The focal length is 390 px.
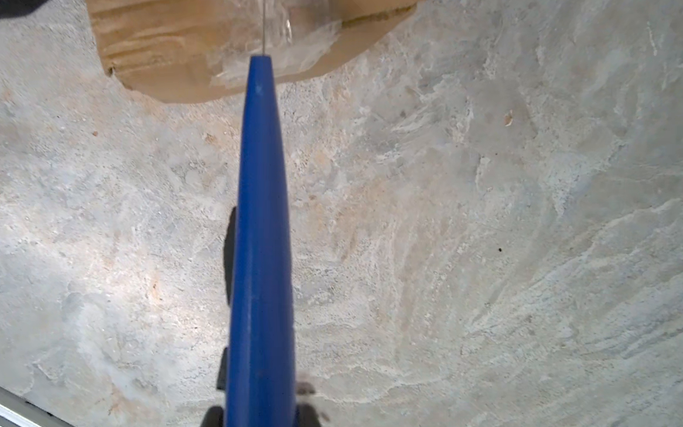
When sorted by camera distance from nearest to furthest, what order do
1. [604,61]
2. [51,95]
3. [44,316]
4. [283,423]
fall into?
[283,423]
[51,95]
[44,316]
[604,61]

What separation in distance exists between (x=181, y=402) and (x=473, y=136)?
320 mm

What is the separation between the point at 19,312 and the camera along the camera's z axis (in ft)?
0.89

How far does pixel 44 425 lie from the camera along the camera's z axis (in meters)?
0.29

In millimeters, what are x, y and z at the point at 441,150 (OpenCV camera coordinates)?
(76, -48, 347)

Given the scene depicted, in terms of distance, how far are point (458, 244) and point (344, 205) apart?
0.344 feet

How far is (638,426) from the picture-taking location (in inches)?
17.89

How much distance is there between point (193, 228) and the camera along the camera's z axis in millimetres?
299

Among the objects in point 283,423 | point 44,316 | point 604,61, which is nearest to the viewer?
point 283,423

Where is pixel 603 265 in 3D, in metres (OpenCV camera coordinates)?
(0.219, 0.041, 0.408)

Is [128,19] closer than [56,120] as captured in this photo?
Yes

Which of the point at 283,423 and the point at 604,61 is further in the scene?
the point at 604,61

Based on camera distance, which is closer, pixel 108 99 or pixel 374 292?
pixel 108 99

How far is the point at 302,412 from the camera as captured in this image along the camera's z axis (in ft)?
0.26

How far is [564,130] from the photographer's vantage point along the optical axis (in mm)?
374

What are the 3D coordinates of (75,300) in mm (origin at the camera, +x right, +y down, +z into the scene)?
(-215, 66, 282)

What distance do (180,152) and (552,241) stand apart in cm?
32.3

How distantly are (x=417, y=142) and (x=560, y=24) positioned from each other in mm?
139

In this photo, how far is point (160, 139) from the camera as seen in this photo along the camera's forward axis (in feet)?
0.92

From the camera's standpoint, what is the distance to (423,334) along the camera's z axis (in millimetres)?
374

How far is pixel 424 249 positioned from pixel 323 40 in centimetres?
23.6

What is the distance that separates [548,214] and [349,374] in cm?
21.3

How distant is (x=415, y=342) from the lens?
37.3 cm
